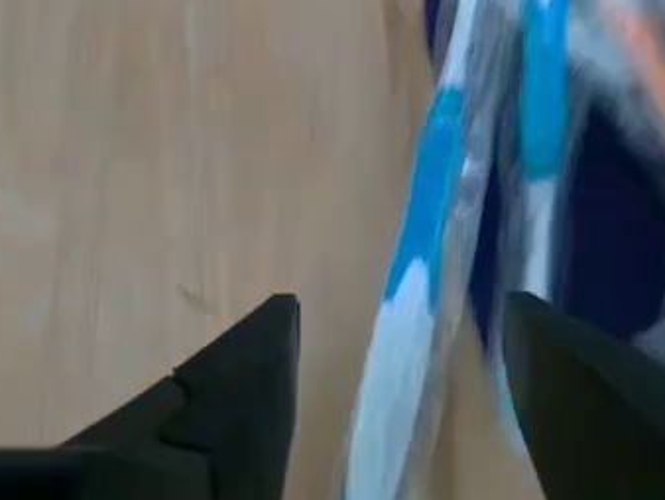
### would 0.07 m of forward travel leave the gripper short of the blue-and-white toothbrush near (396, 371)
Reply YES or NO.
NO

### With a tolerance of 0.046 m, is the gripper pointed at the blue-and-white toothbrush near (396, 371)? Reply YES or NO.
YES

